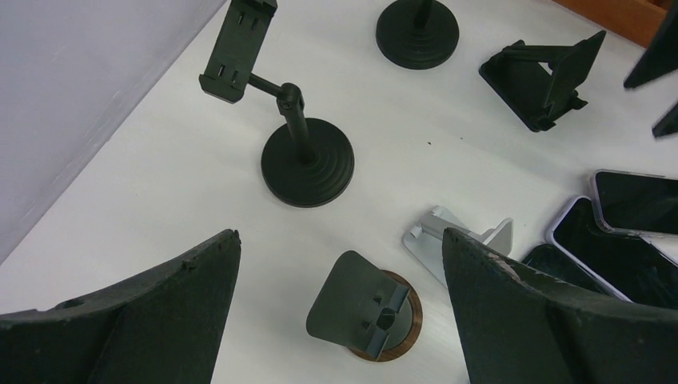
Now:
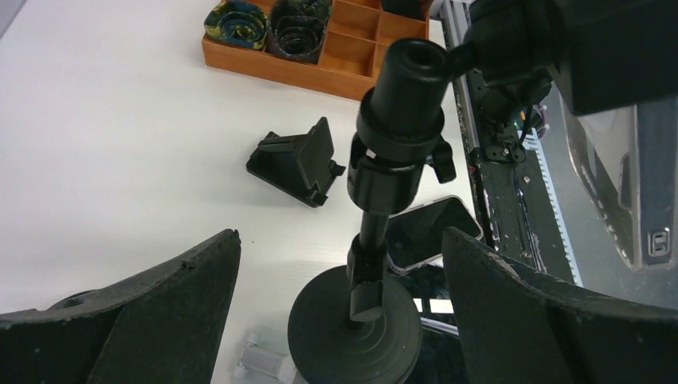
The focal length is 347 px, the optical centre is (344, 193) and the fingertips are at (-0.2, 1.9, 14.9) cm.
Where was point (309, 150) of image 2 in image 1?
[569, 64]
